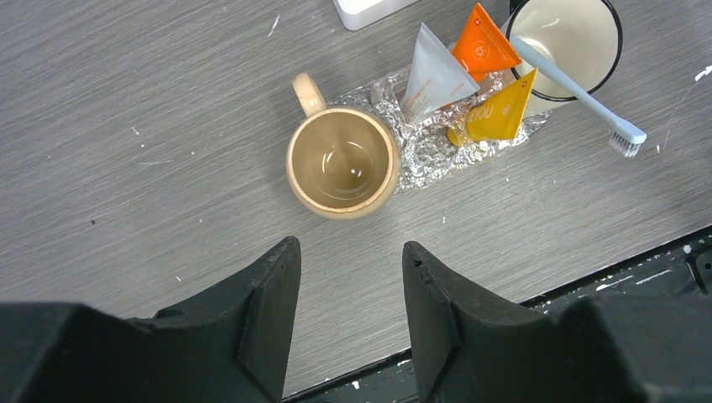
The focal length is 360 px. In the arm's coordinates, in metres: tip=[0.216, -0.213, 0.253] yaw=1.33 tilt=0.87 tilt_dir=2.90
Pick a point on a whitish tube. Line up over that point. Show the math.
Whitish tube: at (441, 83)
Going straight down, the gripper lands at: (355, 220)
Offset right in the image ≈ 0.057 m
Offset up in the image ≈ 0.094 m
Image right, in the arm's axes = (cos(yaw), sin(yaw)) = (cos(1.33), sin(1.33)) = (0.238, 0.971)
Image up, in the arm's axes = (-sin(yaw), cos(yaw)) = (-0.971, 0.238)
Move = offset right × image right + offset up × image up = 0.057 × (0.238, 0.971) + 0.094 × (-0.971, 0.238) = (-0.078, 0.078) m
Goal = tip + move = (0.216, -0.213) + (-0.078, 0.078) = (0.138, -0.135) m
Distance to move = √((-0.078)² + 0.078²) = 0.110 m
Lined up to begin with (within 0.02 m)? 0.110 ≥ 0.02, so no
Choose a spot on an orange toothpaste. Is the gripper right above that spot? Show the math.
Orange toothpaste: at (485, 54)
Going straight down, the gripper lands at: (355, 220)
Offset right in the image ≈ 0.090 m
Offset up in the image ≈ 0.118 m
Image right, in the arm's axes = (cos(yaw), sin(yaw)) = (cos(1.33), sin(1.33)) = (0.238, 0.971)
Image up, in the arm's axes = (-sin(yaw), cos(yaw)) = (-0.971, 0.238)
Move = offset right × image right + offset up × image up = 0.090 × (0.238, 0.971) + 0.118 × (-0.971, 0.238) = (-0.093, 0.115) m
Goal = tip + move = (0.216, -0.213) + (-0.093, 0.115) = (0.123, -0.098) m
Distance to move = √((-0.093)² + 0.115²) = 0.148 m
Lined up (within 0.02 m)? 0.148 ≥ 0.02, so no
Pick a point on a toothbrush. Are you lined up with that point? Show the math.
Toothbrush: at (629, 136)
Going straight down, the gripper lands at: (355, 220)
Offset right in the image ≈ 0.176 m
Offset up in the image ≈ 0.060 m
Image right, in the arm's axes = (cos(yaw), sin(yaw)) = (cos(1.33), sin(1.33)) = (0.238, 0.971)
Image up, in the arm's axes = (-sin(yaw), cos(yaw)) = (-0.971, 0.238)
Move = offset right × image right + offset up × image up = 0.176 × (0.238, 0.971) + 0.060 × (-0.971, 0.238) = (-0.016, 0.185) m
Goal = tip + move = (0.216, -0.213) + (-0.016, 0.185) = (0.200, -0.028) m
Distance to move = √((-0.016)² + 0.185²) = 0.186 m
Lined up (within 0.02 m)? 0.186 ≥ 0.02, so no
